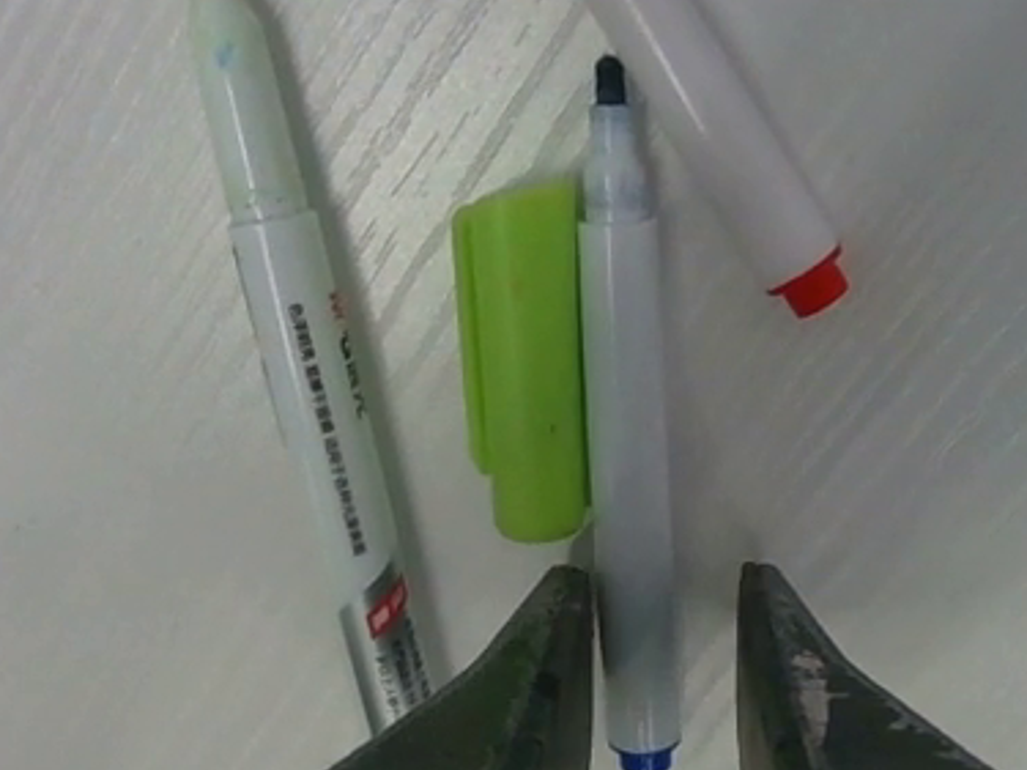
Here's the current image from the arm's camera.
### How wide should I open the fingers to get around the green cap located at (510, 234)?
14 mm.

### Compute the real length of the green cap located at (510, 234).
41 mm.

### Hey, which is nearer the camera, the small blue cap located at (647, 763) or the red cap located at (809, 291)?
The red cap.

